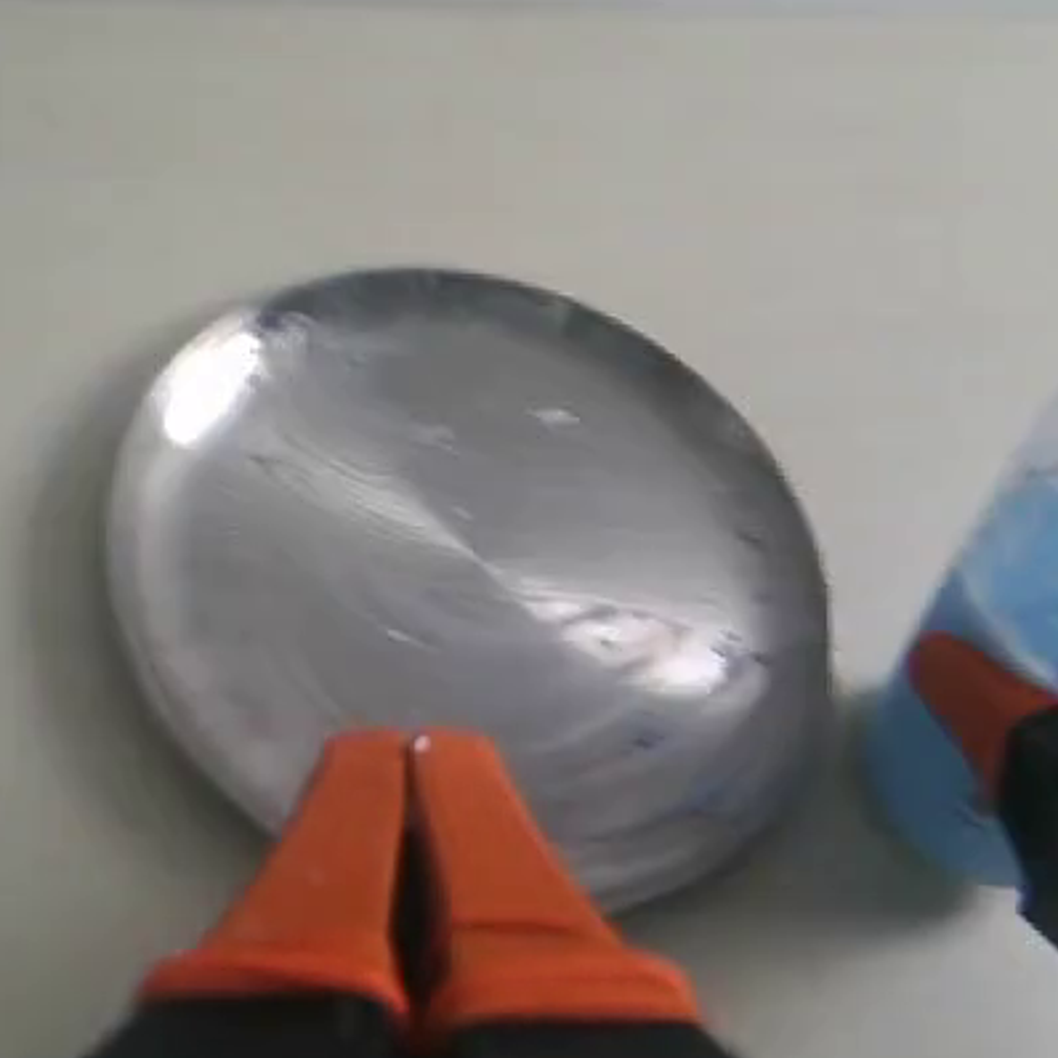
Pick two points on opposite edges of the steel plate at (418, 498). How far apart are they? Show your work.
True size ≈ 25.3 cm
Edge pixels: (112, 489), (824, 654)
Size in pixels = √((824 − 112)² + (654 − 489)²) = 731 px
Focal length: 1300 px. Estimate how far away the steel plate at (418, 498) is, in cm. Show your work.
Distance from the camera = focal length × true size ÷ size in pixels = 1300 × 25.3 ÷ 731 = 45.0 cm
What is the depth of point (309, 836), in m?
0.09
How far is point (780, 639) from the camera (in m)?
0.47
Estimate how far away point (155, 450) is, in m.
0.44
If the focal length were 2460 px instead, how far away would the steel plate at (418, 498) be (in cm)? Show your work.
Distance from the camera = focal length × true size ÷ size in pixels = 2460 × 25.3 ÷ 731 = 85.1 cm
